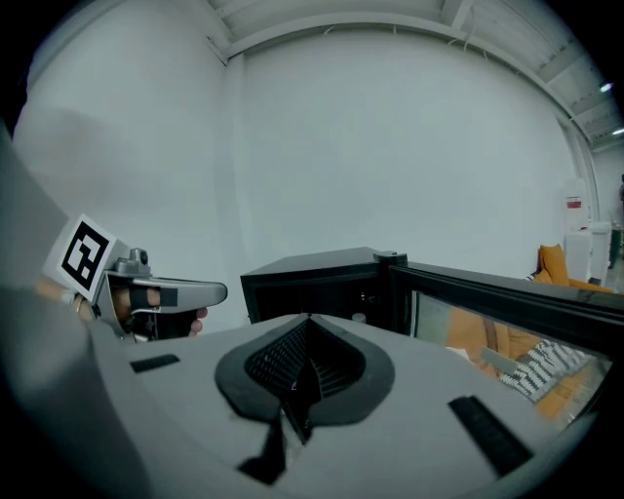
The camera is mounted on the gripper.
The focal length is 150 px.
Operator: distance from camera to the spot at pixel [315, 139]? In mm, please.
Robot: 622 mm
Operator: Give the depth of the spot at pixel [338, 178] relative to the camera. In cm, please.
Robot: 62.1 cm
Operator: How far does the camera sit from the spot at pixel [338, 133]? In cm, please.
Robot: 60.0 cm
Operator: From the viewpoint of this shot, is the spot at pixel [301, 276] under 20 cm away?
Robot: Nope
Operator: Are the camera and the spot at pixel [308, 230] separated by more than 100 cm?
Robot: Nope
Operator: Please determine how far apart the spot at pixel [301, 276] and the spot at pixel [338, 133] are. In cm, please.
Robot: 68.8 cm
